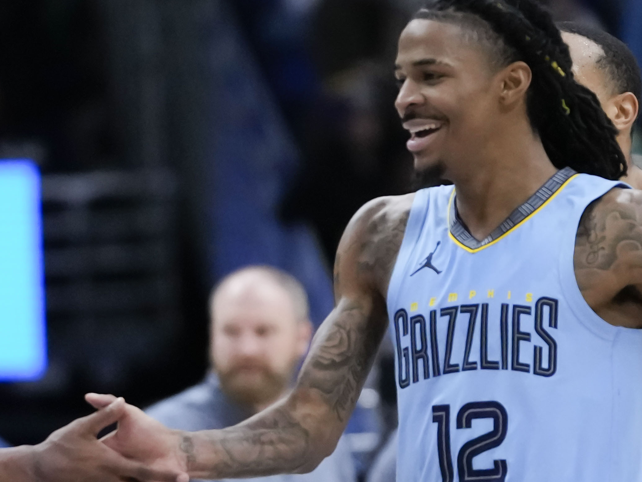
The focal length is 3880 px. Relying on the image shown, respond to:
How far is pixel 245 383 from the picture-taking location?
11.3 meters

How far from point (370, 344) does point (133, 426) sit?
807 millimetres

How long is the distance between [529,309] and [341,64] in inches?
599

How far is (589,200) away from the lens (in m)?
7.63

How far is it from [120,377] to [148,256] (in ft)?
3.27

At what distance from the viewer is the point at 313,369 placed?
8.20 m

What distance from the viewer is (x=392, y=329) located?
789cm

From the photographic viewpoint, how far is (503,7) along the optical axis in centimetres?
793

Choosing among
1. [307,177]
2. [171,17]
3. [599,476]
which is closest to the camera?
[599,476]

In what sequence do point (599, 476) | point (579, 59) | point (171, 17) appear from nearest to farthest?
1. point (599, 476)
2. point (579, 59)
3. point (171, 17)

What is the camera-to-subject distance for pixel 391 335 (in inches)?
332

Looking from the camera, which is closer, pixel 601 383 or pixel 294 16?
pixel 601 383

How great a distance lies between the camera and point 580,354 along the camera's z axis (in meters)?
7.40

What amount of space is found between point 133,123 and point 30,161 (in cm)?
387

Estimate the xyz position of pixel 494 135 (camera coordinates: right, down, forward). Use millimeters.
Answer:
(350, -212, 7858)

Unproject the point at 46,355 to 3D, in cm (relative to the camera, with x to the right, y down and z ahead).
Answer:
(-150, 62, 2120)

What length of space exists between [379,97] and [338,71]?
5.58 ft

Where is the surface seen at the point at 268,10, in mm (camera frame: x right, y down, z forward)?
(-349, -1521, 25637)

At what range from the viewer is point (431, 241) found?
26.0ft

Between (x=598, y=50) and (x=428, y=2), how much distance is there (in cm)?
115

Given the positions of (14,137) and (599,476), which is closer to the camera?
(599,476)

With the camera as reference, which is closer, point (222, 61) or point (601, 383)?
point (601, 383)

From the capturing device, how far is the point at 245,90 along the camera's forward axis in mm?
22306
